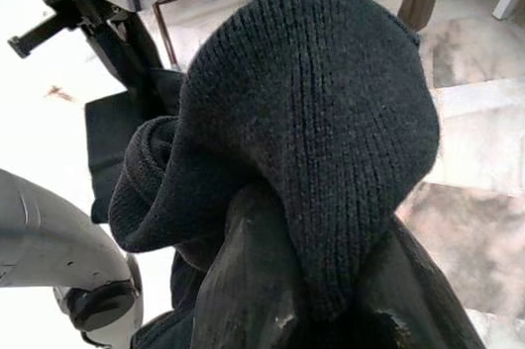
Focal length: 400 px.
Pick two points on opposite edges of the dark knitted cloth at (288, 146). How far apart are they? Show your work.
Real size ≈ 4.2 cm
Opposite edges: (184, 83), (393, 209)
Size in pixels = √((393 - 184)² + (209 - 83)²) = 244 px
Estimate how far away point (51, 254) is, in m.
0.33
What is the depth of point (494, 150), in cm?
95.7
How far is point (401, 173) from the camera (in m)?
0.06
